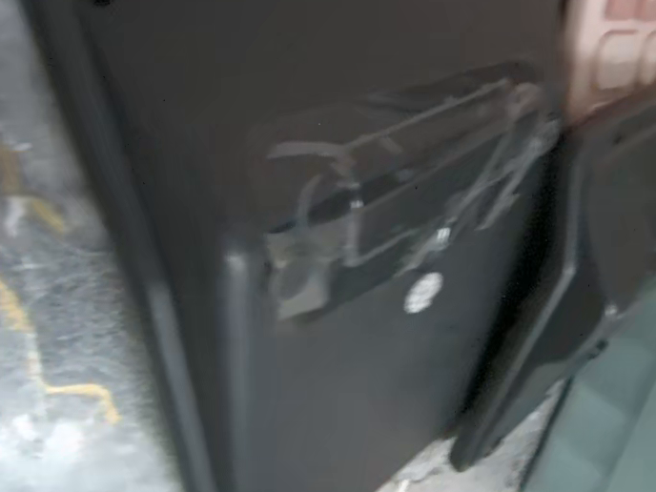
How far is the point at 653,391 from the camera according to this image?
271mm

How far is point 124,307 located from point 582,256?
127 millimetres

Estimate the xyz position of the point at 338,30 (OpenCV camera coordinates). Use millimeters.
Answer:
(3, -40, 130)

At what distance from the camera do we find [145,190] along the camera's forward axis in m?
0.118

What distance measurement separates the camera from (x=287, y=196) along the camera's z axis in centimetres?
12.7

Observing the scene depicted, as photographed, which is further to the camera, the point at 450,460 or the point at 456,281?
the point at 450,460

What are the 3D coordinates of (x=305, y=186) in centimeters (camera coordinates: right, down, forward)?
(-0.3, -1.1, 12.9)

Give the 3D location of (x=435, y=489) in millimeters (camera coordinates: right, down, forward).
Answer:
(47, 97, 269)

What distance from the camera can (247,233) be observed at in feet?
0.405

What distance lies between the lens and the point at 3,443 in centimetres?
14.0

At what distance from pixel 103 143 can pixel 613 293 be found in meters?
0.154

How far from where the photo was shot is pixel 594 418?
29.5 cm

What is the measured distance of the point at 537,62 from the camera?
0.542 feet

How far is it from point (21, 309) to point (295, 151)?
0.058 m

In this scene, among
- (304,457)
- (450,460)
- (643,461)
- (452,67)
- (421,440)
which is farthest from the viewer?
(643,461)

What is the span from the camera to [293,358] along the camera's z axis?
0.146 metres

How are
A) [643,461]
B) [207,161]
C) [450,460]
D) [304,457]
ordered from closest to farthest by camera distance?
[207,161] → [304,457] → [450,460] → [643,461]

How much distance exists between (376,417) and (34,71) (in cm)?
11.9

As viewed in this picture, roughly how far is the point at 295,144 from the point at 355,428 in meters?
0.088

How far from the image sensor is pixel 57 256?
133mm

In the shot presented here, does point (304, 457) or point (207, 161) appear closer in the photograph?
point (207, 161)

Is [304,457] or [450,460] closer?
[304,457]

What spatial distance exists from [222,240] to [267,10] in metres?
0.040
